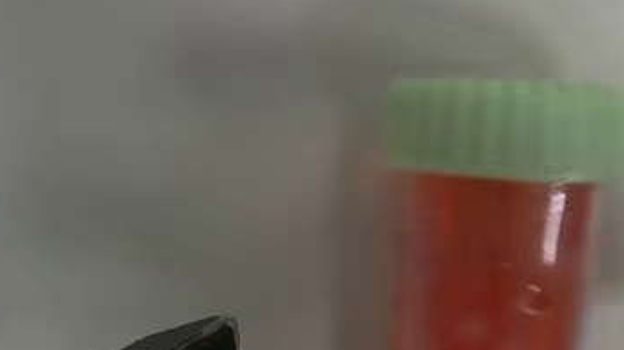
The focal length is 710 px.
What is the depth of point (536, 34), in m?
0.11
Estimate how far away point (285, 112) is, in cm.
11.1
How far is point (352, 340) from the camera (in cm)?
11.8
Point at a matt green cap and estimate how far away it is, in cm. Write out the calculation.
Position in the image: (527, 130)
Endpoints: (511, 178), (514, 80)
Apparent size = √((514 − 511)² + (178 − 80)²) = 98 px
Actual size ≈ 1.3 cm
Distance = focal length × actual size / apparent size = 710 × 1.3 / 98 = 9.4 cm
